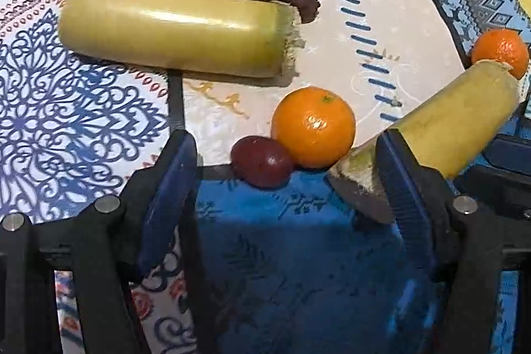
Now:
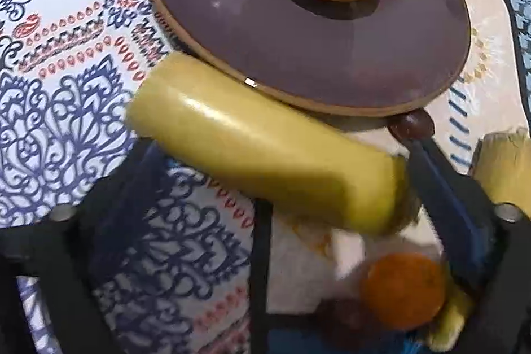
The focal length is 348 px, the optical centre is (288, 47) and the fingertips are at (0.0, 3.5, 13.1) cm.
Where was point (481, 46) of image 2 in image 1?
out of view
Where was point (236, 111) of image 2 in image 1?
[132, 1]
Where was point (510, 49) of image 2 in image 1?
out of view
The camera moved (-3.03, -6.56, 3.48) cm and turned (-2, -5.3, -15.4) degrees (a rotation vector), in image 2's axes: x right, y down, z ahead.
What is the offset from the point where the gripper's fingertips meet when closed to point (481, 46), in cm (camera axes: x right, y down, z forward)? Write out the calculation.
Match in image 1: out of view, so can't triangulate
Depth ≈ 20.0 cm
Right of the camera ≈ 12.5 cm
Down from the camera ≈ 0.0 cm
From the fingertips = (right, down, depth) - fingertips = (12.5, 0.0, 20.0) - (0.0, 3.5, 13.1) = (12.5, -3.5, 6.9) cm
Between the fingers? no
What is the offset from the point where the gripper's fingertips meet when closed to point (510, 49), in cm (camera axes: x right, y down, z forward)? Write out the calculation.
Match in image 1: out of view, so can't triangulate
Depth ≈ 20.5 cm
Right of the camera ≈ 15.4 cm
Down from the camera ≈ 0.2 cm
From the fingertips = (right, down, depth) - fingertips = (15.4, 0.2, 20.5) - (0.0, 3.5, 13.1) = (15.4, -3.3, 7.4) cm
Between the fingers? no
